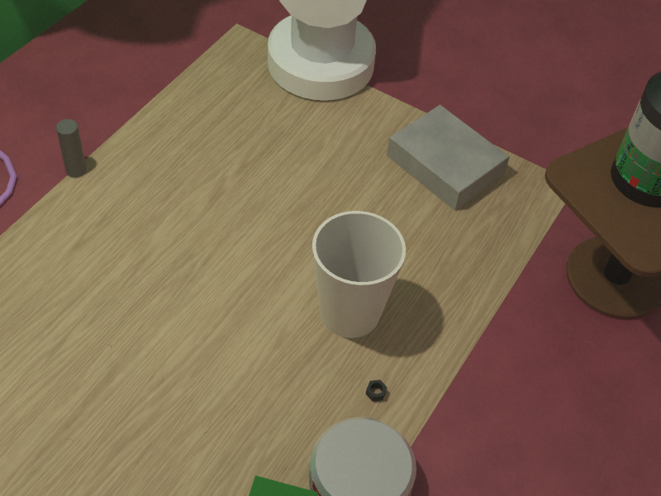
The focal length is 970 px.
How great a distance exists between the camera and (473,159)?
0.992 m

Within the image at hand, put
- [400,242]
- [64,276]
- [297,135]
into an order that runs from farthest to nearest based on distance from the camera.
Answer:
[297,135] → [64,276] → [400,242]

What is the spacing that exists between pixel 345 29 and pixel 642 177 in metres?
0.376

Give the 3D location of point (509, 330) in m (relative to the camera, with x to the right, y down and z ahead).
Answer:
(0.166, 0.076, 0.900)

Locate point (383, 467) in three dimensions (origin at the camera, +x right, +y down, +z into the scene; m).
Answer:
(0.042, 0.174, 0.769)

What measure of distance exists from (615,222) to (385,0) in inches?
19.78

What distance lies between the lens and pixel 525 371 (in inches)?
34.38

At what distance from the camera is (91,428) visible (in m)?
0.812

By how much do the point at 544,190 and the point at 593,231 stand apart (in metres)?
0.208

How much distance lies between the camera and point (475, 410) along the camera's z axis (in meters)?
0.846

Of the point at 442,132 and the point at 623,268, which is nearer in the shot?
the point at 623,268

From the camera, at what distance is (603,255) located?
95.2 centimetres

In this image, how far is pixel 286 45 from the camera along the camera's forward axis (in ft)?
3.517

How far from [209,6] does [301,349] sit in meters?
0.491

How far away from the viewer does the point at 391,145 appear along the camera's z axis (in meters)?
1.009

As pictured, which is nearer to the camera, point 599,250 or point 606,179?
point 606,179

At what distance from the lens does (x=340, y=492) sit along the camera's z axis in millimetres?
754
